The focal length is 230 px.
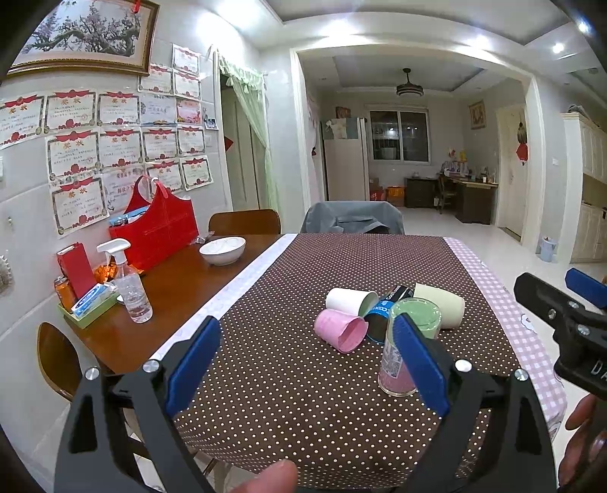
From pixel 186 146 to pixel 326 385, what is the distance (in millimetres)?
1393

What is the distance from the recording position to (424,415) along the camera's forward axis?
21.7 cm

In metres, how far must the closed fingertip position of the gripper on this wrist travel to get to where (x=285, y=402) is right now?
0.22

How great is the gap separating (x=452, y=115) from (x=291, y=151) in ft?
13.02

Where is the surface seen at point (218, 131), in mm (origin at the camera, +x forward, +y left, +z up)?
(1431, 624, 878)

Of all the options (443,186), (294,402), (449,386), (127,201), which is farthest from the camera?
(443,186)

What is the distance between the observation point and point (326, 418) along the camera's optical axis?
240mm

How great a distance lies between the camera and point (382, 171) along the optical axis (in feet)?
15.07

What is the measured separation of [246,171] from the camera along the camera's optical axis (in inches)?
91.73

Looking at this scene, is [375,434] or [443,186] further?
[443,186]

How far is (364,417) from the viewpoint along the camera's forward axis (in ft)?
0.77

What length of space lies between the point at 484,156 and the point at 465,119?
1.09 meters

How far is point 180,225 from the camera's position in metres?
0.91

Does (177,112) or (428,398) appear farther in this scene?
(177,112)

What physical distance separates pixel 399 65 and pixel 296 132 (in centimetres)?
234.8

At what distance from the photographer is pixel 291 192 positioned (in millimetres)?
2448

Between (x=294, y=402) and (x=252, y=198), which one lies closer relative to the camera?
(x=294, y=402)

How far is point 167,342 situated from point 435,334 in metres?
0.46

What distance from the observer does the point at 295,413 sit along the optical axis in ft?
0.82

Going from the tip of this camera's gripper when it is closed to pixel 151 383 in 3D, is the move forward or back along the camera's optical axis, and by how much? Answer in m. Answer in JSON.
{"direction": "back", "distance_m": 0.073}

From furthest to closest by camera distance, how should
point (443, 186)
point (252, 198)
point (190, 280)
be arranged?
point (443, 186)
point (252, 198)
point (190, 280)

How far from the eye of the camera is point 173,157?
3.475ft

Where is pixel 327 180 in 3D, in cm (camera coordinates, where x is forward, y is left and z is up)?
(376.2, -37.7, 122.2)

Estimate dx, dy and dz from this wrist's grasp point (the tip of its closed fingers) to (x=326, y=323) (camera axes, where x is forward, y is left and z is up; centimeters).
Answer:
(22.8, -3.5, -7.5)

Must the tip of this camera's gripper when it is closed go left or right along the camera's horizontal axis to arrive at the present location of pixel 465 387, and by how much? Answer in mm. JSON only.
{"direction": "right", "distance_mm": 55}

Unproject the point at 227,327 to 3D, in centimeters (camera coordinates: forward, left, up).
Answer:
(43.1, 15.4, -14.7)

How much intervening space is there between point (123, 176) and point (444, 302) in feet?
3.94
